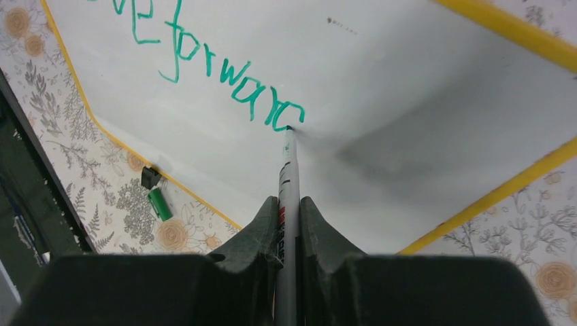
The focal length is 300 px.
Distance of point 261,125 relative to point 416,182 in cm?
10.2cm
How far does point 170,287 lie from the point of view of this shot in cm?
3.2cm
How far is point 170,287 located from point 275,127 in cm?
16.3cm
